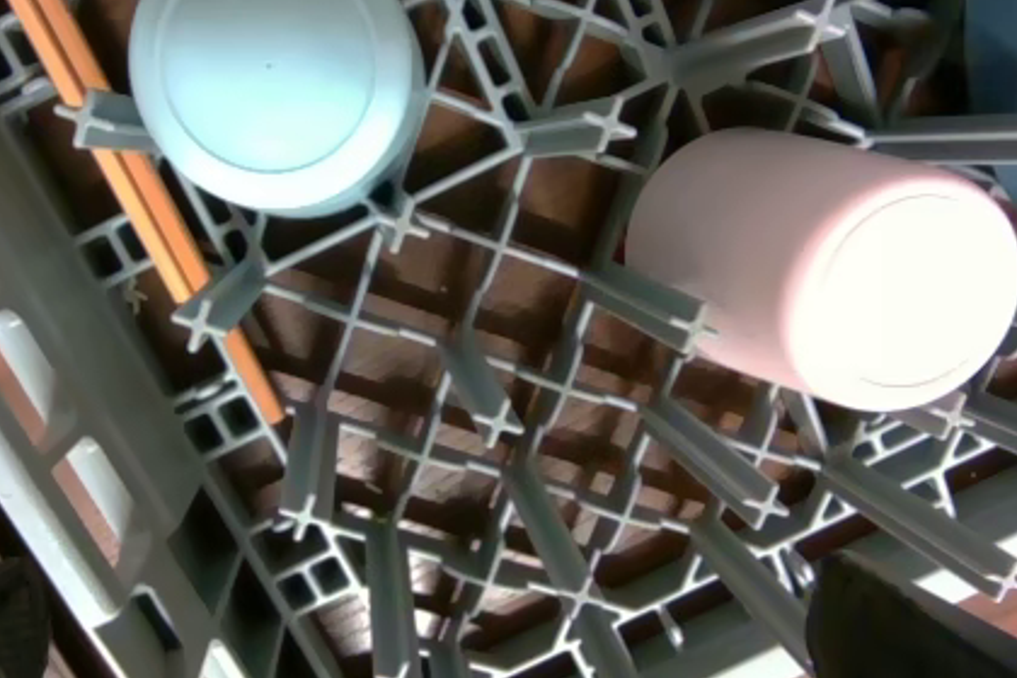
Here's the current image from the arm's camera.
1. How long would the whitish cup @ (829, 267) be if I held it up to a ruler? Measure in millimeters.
100 mm
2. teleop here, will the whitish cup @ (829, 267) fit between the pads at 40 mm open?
no
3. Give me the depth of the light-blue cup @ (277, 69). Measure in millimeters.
155 mm
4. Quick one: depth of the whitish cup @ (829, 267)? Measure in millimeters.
172 mm
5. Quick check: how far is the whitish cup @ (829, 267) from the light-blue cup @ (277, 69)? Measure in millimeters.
125 mm
